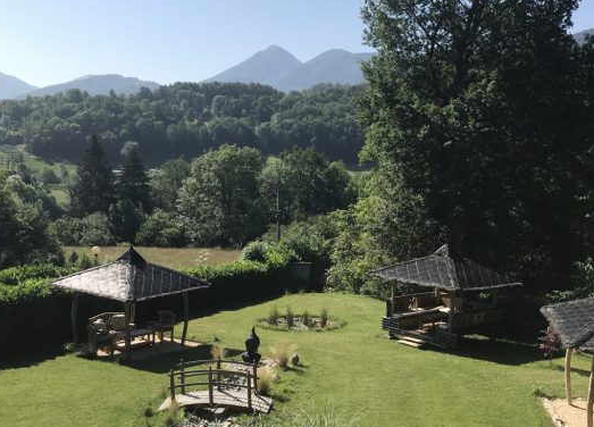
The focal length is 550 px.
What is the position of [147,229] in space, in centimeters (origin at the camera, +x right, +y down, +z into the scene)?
(-1760, 199, 6442)

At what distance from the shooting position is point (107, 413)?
11.2m

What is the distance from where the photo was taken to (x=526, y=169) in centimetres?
2294

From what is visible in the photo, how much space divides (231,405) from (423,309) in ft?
36.2

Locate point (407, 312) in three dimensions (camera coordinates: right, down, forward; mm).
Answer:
(4121, 3728, 20209)

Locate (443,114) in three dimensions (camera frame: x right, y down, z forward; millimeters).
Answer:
(5831, -3930, 21906)

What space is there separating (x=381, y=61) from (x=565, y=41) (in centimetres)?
767

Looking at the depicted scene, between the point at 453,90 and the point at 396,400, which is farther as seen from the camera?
the point at 453,90

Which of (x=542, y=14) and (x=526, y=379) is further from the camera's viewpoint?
(x=542, y=14)

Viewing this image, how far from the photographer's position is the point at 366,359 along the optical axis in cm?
1562

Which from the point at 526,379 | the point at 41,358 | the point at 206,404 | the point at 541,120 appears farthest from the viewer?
the point at 541,120

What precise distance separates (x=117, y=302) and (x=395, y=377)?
36.8ft

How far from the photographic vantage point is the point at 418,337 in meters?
18.0

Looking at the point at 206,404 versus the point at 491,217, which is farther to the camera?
the point at 491,217

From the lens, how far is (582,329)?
400 inches

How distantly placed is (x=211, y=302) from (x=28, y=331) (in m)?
9.53

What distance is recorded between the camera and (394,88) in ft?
79.2

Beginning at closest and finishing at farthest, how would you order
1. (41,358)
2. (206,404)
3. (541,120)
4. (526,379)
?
(206,404)
(526,379)
(41,358)
(541,120)

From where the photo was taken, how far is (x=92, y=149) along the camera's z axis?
76.8 meters

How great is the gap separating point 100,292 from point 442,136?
14408mm

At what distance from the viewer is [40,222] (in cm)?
4548

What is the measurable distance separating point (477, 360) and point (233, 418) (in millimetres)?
8279

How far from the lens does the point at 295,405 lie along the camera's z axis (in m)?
11.6
